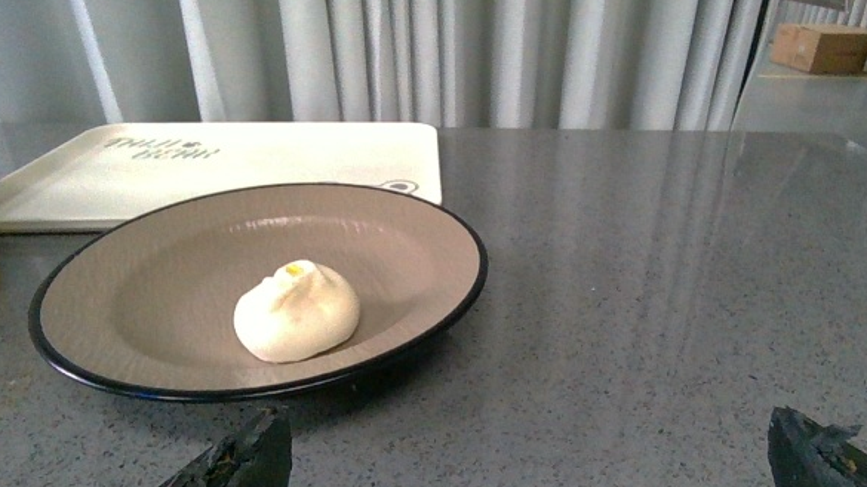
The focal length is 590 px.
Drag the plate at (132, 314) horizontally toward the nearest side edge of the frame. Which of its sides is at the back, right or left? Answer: right
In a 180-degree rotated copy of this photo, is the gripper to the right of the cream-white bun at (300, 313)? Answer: no
